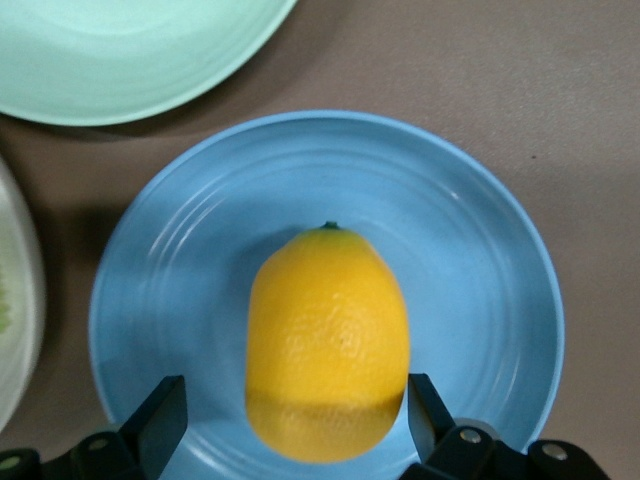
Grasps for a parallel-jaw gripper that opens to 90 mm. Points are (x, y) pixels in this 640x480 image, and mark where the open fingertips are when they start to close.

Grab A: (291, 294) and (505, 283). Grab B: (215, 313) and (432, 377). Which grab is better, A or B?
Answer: B

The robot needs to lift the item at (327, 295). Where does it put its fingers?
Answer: [[224, 324], [435, 329]]

